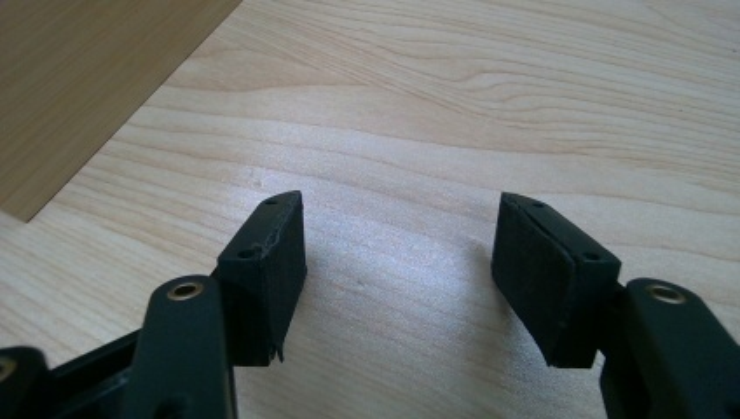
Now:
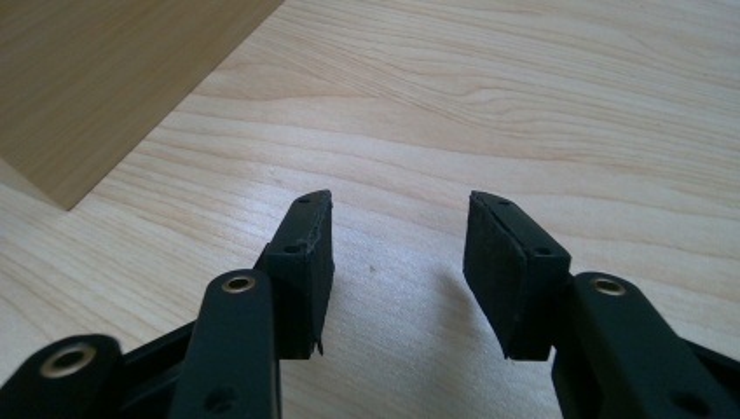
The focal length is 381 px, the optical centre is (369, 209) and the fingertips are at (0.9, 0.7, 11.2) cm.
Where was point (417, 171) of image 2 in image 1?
[411, 170]
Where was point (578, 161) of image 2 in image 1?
[590, 154]
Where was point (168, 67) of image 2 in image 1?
[133, 57]
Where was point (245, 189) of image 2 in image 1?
[221, 194]
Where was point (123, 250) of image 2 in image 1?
[87, 265]
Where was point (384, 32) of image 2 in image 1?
[375, 9]
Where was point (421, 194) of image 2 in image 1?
[414, 196]
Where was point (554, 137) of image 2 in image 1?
[563, 127]
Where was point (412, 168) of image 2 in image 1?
[405, 166]
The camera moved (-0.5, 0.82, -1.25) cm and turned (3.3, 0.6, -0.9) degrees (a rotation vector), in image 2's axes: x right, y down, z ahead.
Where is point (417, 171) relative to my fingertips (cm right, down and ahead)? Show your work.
Match in image 1: (411, 170)
Lens distortion: small
Without the rotation = (411, 170) rotated by (-3.3, -0.6, 0.9) degrees = (407, 193)
Disparity in y = 193 - 171 = 22 px
Pixels from centre = 193 - 209 = -16 px
Depth = (focal length * move down - pixels from centre * move ahead) / disparity = (381 * 0.82 - (-16) * (-1.25)) / 22 = (312.42 - 20) / 22 = 292.42 / 22 = 13.3 cm
Right of the camera = (x - centre x) * depth / focal length = (417 - 369) * 13.3 / 381 = 1.7 cm
Down from the camera = (y - centre y) * depth / focal length = (171 - 209) * 13.3 / 381 = -1.3 cm
From the fingertips = (right, down, depth) - fingertips = (1.7, -1.3, 13.3) - (0.9, 0.7, 11.2) = (0.8, -2.0, 2.1) cm
Between the fingers? no
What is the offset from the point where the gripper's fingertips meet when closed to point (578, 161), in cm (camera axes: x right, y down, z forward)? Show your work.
Match in image 1: (590, 154)
Lens distortion: small
Without the rotation = (590, 154) rotated by (-3.3, -0.6, 0.9) degrees = (584, 180)
Disparity in y = 180 - 161 = 19 px
Pixels from centre = 180 - 209 = -29 px
Depth = (focal length * move down - pixels from centre * move ahead) / disparity = (381 * 0.82 - (-29) * (-1.25)) / 19 = (312.42 - 36.25) / 19 = 276.17 / 19 = 14.5 cm
Right of the camera = (x - centre x) * depth / focal length = (578 - 369) * 14.5 / 381 = 8.0 cm
Down from the camera = (y - centre y) * depth / focal length = (161 - 209) * 14.5 / 381 = -1.8 cm
From the fingertips = (right, down, depth) - fingertips = (8.0, -1.8, 14.5) - (0.9, 0.7, 11.2) = (7.1, -2.5, 3.3) cm
Between the fingers? no
